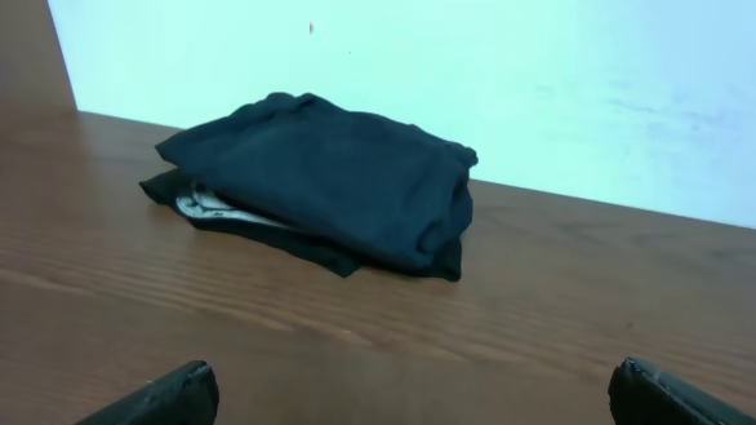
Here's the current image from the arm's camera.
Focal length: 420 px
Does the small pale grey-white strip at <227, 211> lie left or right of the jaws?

Left

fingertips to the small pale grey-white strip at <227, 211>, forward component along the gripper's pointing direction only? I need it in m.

Approximately 0.291 m

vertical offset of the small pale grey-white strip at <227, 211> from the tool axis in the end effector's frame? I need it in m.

0.083 m down

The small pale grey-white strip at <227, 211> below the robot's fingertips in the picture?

No

